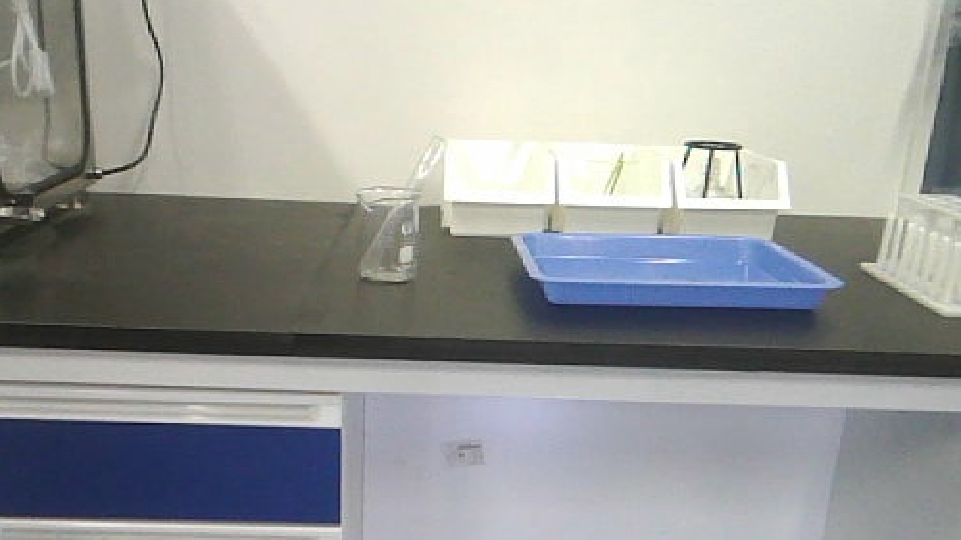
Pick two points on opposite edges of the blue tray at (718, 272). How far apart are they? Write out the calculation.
Real span ≈ 32.5 cm
Endpoints: (524, 267), (830, 275)
Span in the image = √((830 − 524)² + (275 − 267)²) = 306 px
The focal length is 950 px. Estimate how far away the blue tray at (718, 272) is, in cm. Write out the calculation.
Distance = focal length × real span / span in the image = 950 × 32.5 / 306 = 100.9 cm
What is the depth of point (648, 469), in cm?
133.5
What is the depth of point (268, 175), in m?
1.578
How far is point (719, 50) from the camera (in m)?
1.492
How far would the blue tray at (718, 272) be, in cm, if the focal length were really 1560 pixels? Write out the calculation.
Distance = focal length × real span / span in the image = 1560 × 32.5 / 306 = 165.7 cm
